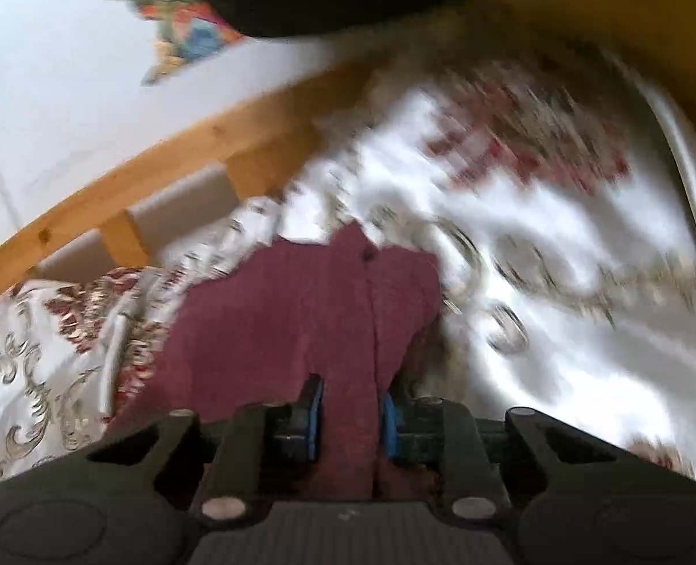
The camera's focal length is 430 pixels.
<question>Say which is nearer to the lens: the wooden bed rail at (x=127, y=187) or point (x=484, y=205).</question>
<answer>Point (x=484, y=205), it seems.</answer>
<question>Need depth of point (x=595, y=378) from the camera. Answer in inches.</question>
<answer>The depth is 5.3in.</answer>
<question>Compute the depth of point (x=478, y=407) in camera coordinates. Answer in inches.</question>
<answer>The depth is 6.4in.</answer>
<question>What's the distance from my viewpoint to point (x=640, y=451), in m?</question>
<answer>Looks like 0.098m.</answer>
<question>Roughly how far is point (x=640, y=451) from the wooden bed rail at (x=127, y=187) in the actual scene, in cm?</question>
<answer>It's about 53.5cm.</answer>
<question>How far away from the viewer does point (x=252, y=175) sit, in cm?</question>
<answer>It's roughly 47.8cm from the lens.</answer>
